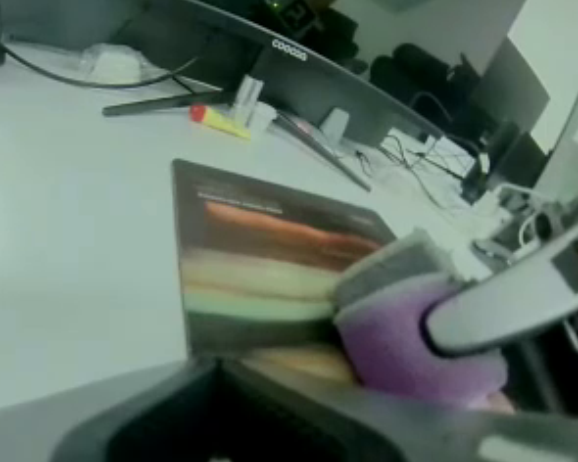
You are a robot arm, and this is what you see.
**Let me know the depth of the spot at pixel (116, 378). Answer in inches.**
3.7 inches

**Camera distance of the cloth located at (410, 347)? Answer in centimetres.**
13.1 centimetres

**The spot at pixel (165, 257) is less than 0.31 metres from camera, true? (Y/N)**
Y

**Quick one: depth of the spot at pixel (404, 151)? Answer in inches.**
31.9 inches

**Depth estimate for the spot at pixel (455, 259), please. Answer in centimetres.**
38.2 centimetres

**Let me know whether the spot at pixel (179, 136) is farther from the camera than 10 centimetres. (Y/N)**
Y

